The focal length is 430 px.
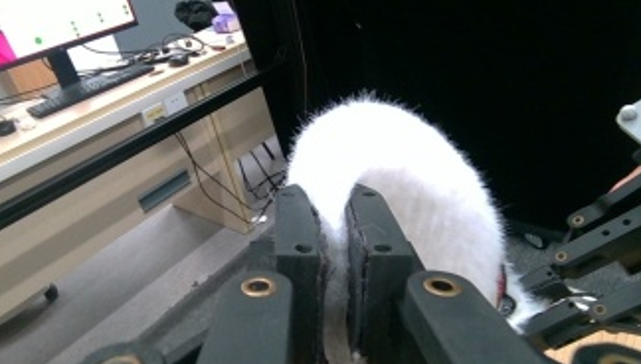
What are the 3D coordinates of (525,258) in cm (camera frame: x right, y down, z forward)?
(67.9, 25.6, 149.0)

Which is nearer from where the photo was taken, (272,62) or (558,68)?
(558,68)

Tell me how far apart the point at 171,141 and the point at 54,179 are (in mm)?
590

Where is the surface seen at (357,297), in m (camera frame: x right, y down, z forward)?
(0.007, 0.023, 0.084)

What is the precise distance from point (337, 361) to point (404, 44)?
4.696 feet

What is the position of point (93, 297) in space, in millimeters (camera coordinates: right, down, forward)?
(-890, 455, 1597)

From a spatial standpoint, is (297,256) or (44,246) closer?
(297,256)

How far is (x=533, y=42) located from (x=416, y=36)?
1.096 feet

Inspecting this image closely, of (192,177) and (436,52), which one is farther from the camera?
(192,177)

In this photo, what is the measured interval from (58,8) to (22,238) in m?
0.808

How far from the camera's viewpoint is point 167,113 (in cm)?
139.9

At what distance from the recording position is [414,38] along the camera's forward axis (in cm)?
139.2

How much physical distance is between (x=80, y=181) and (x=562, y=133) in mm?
1271

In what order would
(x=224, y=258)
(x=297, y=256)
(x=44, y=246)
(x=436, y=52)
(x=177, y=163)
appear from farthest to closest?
1. (x=224, y=258)
2. (x=177, y=163)
3. (x=436, y=52)
4. (x=44, y=246)
5. (x=297, y=256)

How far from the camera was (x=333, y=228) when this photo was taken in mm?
97

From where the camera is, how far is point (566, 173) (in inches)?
51.88

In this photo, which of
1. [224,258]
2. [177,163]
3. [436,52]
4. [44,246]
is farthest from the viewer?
[224,258]

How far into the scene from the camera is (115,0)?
1.564 meters

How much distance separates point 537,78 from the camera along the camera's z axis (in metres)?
1.236

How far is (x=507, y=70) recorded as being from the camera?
1.273m

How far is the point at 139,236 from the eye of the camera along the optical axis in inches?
75.56

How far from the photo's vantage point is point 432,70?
1414 mm

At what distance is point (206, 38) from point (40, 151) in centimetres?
96.2
